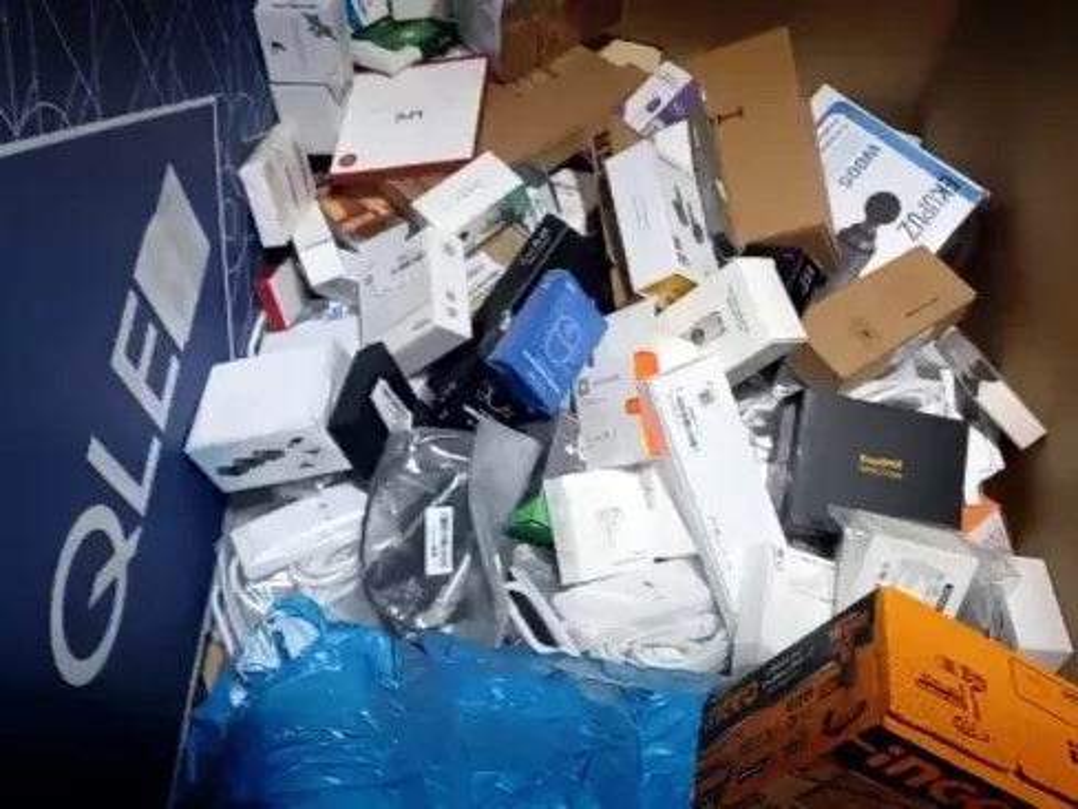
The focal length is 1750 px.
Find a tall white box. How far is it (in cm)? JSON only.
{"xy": [270, 418], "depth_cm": 118.5}
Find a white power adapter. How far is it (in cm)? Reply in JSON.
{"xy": [299, 531], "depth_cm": 122.4}
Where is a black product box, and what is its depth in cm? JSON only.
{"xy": [871, 465], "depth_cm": 122.7}
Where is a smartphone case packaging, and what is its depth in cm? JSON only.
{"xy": [714, 474], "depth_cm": 119.9}
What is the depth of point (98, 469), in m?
1.053
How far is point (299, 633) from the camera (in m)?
1.156
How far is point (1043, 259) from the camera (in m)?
1.310
